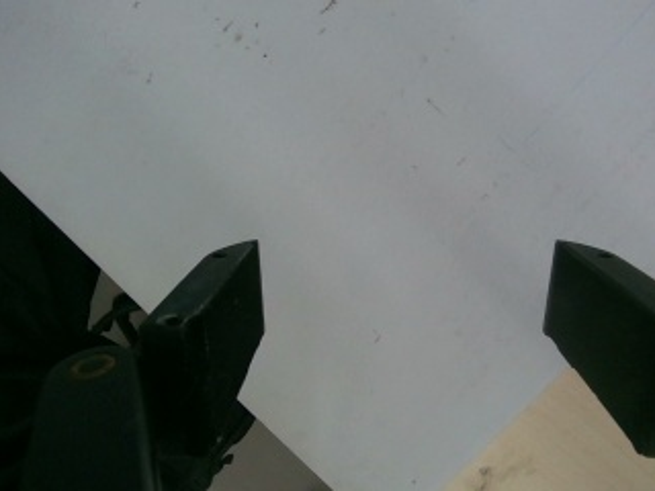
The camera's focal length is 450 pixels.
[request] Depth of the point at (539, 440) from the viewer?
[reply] 30.2cm
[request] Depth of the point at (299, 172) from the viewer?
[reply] 30.0cm
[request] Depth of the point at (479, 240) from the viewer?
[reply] 28.4cm
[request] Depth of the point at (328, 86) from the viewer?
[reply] 29.5cm
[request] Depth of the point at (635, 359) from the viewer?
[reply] 7.0cm
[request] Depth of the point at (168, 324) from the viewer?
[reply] 7.0cm
